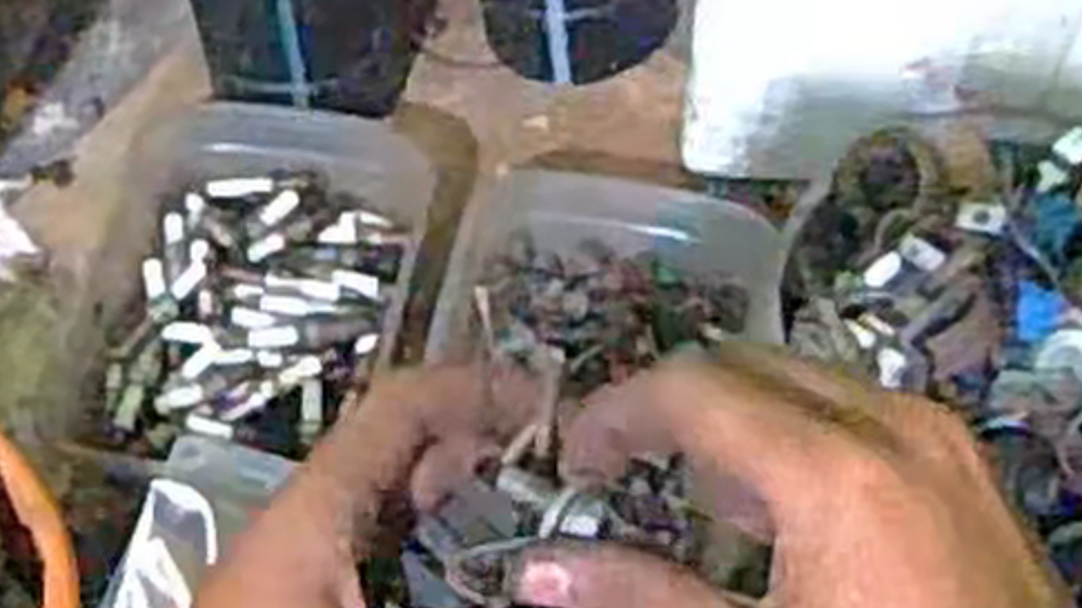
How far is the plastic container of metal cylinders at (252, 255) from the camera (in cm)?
99.3
